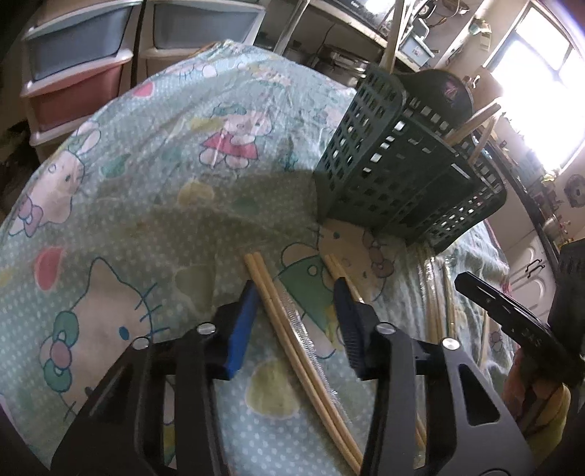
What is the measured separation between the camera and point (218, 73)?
269mm

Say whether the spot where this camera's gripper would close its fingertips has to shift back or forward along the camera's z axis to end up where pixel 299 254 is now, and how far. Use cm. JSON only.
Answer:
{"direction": "forward", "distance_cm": 2.6}

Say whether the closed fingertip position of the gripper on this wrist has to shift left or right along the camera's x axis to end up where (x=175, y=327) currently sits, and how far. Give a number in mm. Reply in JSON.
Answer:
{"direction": "left", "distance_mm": 60}

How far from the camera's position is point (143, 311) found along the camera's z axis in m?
0.095

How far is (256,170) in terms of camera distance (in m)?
0.183

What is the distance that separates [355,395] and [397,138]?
165 mm

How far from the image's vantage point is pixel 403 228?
7.93 inches

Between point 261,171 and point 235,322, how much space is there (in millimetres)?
135

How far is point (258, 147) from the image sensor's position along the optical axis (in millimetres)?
201

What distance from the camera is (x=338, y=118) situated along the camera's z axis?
0.318m

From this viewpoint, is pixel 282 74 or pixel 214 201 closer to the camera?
pixel 214 201

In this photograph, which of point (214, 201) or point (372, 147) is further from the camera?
point (214, 201)

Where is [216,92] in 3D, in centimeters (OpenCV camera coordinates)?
(-9.5, -18.0, 23.5)

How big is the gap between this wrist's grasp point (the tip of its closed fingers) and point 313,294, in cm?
2.0

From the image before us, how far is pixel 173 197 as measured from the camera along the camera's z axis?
139mm

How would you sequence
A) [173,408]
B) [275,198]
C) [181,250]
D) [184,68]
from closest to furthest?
[173,408] < [181,250] < [275,198] < [184,68]

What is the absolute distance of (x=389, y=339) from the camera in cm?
7.0

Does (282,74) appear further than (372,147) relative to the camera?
Yes

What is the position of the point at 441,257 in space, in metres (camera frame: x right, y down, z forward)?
(0.183, 0.029, 0.231)

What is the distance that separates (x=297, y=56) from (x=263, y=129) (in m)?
0.867

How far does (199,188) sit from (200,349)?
11.9 centimetres

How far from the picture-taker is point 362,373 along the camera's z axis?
0.064m

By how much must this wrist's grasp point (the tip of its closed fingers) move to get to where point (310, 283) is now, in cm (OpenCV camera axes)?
(1.3, -0.2, 1.7)

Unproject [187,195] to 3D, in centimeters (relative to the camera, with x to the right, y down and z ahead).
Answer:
(-7.3, -2.7, 14.5)

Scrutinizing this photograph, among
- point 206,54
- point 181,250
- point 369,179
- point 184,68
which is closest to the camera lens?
point 181,250

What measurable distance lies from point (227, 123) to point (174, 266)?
0.158m

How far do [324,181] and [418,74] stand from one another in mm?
133
